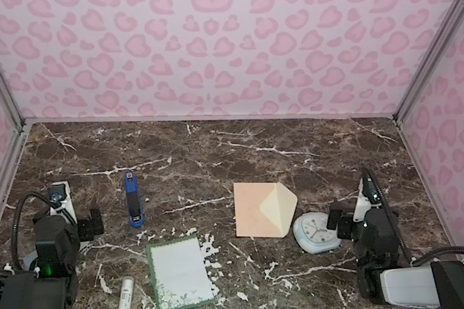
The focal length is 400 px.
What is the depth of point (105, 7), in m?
0.993
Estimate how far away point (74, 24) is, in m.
1.027
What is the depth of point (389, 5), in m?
0.989
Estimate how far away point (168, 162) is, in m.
1.131
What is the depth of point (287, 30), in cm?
104.5
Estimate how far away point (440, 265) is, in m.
0.509
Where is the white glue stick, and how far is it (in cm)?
(124, 307), 84.9 cm
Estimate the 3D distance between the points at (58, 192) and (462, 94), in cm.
99.5
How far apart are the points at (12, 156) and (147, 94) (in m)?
0.442
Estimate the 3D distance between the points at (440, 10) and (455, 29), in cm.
6.1
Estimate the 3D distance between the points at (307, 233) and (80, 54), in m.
0.754
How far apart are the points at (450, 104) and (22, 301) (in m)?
1.100
